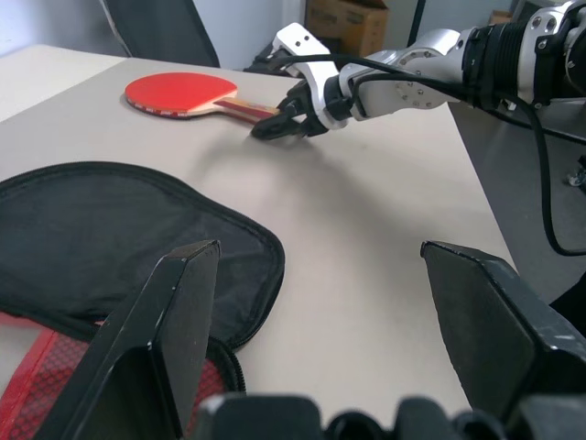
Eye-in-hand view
Question: Can you tell how far pixel 422,414 is from the camera?
Answer: 5.4cm

Question: What's the range from the camera to pixel 380,225?
Answer: 33.3cm

Question: whether pixel 60,97 is farther from the viewer than pixel 440,139
Answer: Yes

